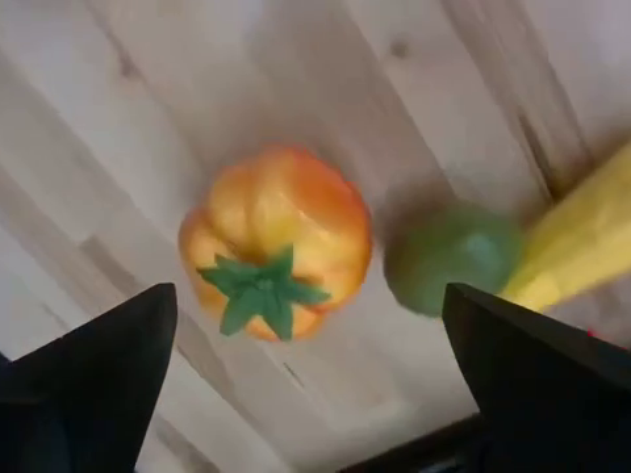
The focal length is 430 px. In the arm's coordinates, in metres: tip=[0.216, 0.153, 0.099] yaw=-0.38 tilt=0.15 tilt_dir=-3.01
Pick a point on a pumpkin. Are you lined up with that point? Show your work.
Pumpkin: at (276, 243)
Where the gripper would land: (328, 229)
Offset right in the image ~ -0.018 m
Offset up in the image ~ -0.005 m
Image right, in the arm's axes = (cos(yaw), sin(yaw)) = (cos(-0.38), sin(-0.38)) = (0.929, -0.371)
Image up, in the arm's axes = (-sin(yaw), cos(yaw)) = (0.371, 0.929)
Move = offset right * image right + offset up * image up = -0.018 * (0.929, -0.371) + (-0.005) * (0.371, 0.929) = (-0.019, 0.002) m
New position = tip + move = (0.216, 0.153) + (-0.019, 0.002) = (0.197, 0.155) m
Length of the move = sqrt((-0.019)**2 + 0.002**2) = 0.019 m
Lined up (within 0.02 m)? 0.019 < 0.02, so yes
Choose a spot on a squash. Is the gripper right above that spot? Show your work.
Squash: at (611, 218)
Where the gripper would land: (328, 229)
Offset right in the image ~ 0.113 m
Offset up in the image ~ -0.001 m
Image right, in the arm's axes = (cos(yaw), sin(yaw)) = (cos(-0.38), sin(-0.38)) = (0.929, -0.371)
Image up, in the arm's axes = (-sin(yaw), cos(yaw)) = (0.371, 0.929)
Move = offset right * image right + offset up * image up = 0.113 * (0.929, -0.371) + (-0.001) * (0.371, 0.929) = (0.105, -0.043) m
New position = tip + move = (0.216, 0.153) + (0.105, -0.043) = (0.321, 0.110) m
Length of the move = sqrt(0.105**2 + (-0.043)**2) = 0.113 m
Lined up (within 0.02 m)? 0.113 >= 0.02, so no
